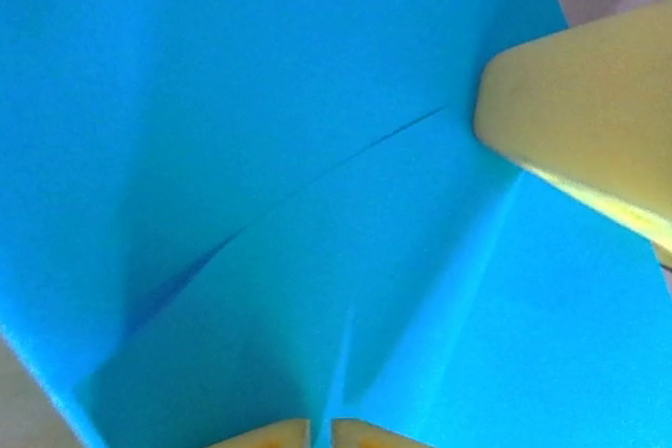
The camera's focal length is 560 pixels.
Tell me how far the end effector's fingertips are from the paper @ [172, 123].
roughly 54 millimeters
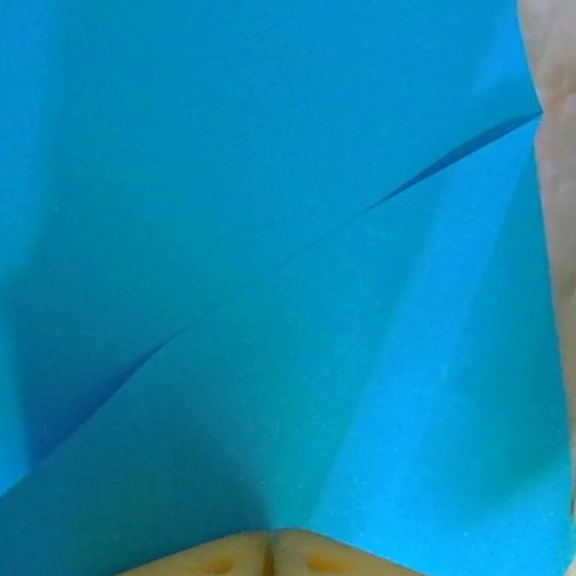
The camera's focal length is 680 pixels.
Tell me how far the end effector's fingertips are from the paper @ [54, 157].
roughly 57 millimeters
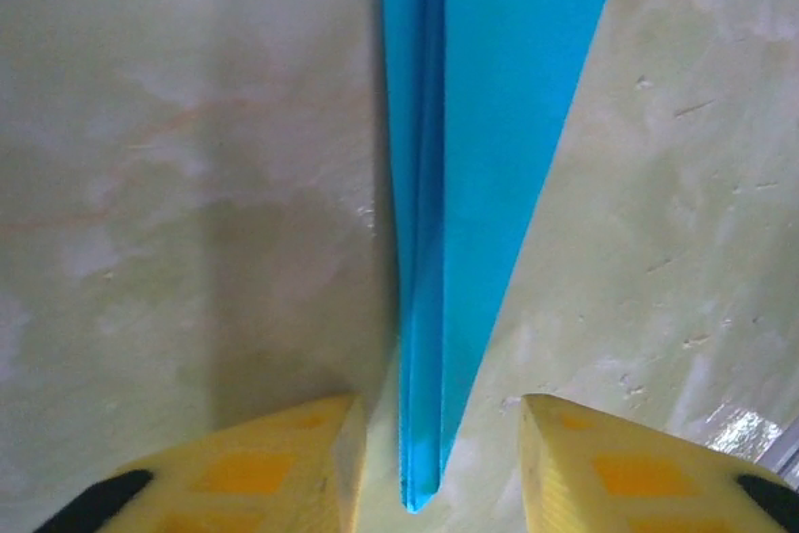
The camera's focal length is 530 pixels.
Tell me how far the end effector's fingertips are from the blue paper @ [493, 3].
roughly 66 millimeters
